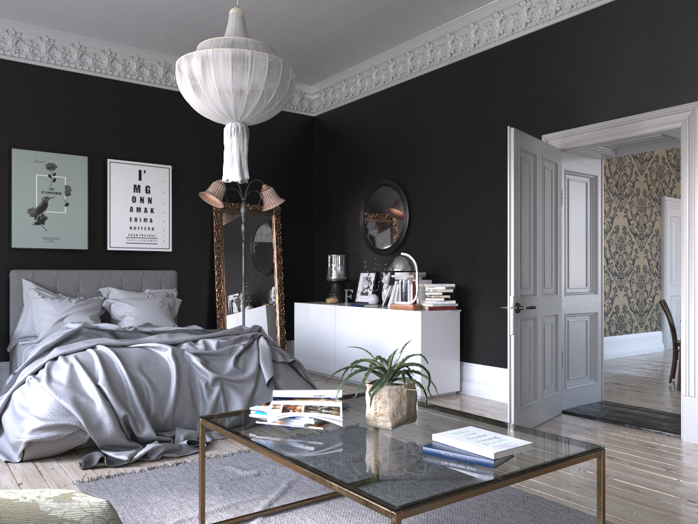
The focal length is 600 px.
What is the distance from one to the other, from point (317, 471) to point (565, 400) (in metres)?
4.04

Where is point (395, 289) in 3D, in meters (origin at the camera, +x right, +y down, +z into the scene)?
(0.52, 0.17, 6.75)

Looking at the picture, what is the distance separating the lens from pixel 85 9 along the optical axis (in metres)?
6.08

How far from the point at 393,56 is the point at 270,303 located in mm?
3508

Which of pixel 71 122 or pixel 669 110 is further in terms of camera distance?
pixel 71 122

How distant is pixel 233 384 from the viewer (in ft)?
15.9

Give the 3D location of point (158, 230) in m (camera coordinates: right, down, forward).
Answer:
(-2.30, -0.52, 7.31)

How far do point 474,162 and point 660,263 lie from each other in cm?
541

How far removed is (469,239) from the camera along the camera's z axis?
6315 millimetres

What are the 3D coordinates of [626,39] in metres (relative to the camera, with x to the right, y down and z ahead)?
(2.27, -1.91, 4.94)

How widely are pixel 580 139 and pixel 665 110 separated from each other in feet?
2.44

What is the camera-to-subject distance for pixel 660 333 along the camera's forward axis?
389 inches

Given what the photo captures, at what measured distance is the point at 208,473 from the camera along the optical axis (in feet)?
12.3

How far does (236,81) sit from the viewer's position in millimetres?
3660

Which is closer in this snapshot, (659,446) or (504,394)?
(659,446)

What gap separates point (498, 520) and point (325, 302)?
505cm

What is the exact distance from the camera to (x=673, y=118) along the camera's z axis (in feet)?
15.2

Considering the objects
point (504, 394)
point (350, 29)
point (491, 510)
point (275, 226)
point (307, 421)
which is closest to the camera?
point (307, 421)

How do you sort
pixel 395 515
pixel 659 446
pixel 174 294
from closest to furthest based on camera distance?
pixel 395 515
pixel 659 446
pixel 174 294

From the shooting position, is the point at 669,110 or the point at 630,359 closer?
the point at 669,110

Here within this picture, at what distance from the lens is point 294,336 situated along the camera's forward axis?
25.8 ft

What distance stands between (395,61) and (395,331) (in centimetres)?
326

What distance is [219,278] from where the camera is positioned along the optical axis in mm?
7697
